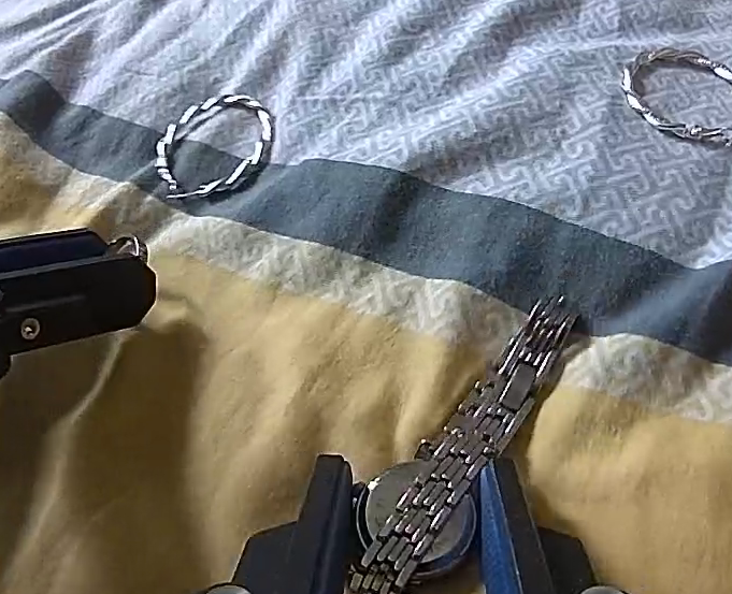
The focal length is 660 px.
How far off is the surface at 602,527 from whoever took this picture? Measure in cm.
11.2 centimetres.

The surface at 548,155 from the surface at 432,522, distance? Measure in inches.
Somewhere around 3.8 inches.

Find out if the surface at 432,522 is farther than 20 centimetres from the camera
Nope

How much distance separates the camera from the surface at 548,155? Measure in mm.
Roughly 161 millimetres.

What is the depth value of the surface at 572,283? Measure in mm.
The camera is 141 millimetres from the surface at 572,283.

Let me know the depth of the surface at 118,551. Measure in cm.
It's 12.7 centimetres away.

